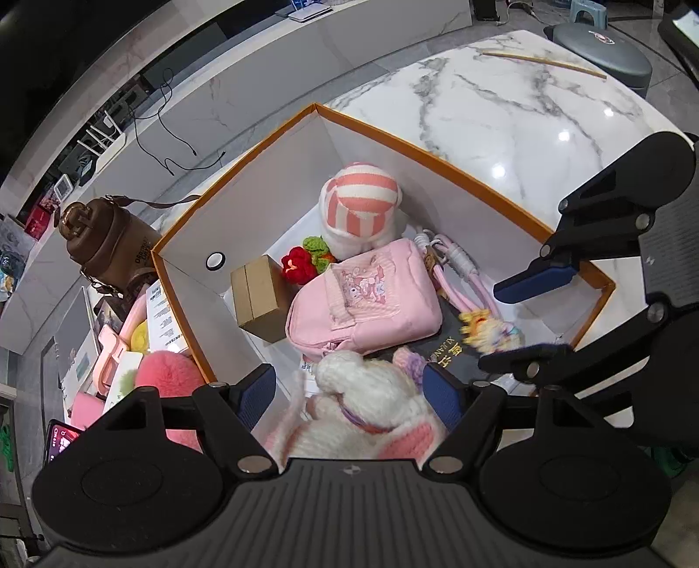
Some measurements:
- pixel (471,57) distance from lens: 421 millimetres
- pixel (508,216)/pixel (375,152) farther from lens: pixel (375,152)
- the crocheted bunny near (363,410) camera distance: 169 millimetres
- depth order pixel (545,400) vs pixel (369,148) - farther: pixel (369,148)
- pixel (216,316) distance from viewpoint: 292 millimetres
